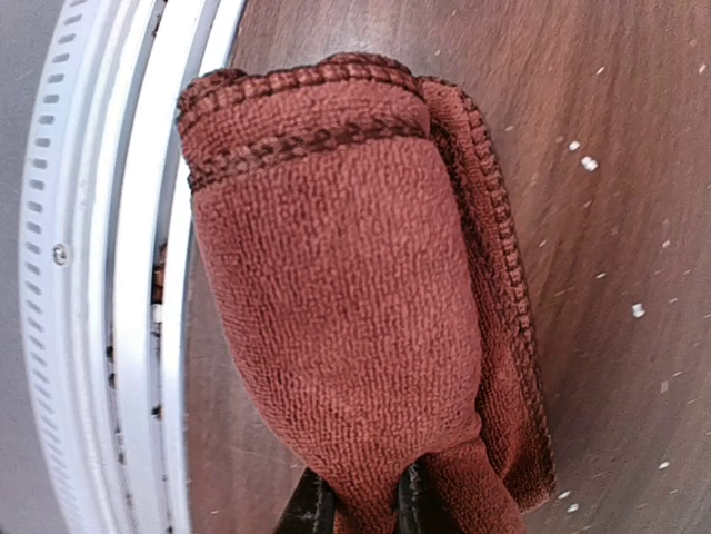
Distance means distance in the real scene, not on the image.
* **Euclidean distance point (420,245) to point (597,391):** 9.0 cm
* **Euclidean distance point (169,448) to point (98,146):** 14.1 cm
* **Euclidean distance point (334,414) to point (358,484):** 1.8 cm
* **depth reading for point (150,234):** 13.2 cm
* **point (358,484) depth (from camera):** 7.0 cm
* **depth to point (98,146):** 13.2 cm
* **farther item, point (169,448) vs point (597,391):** point (169,448)
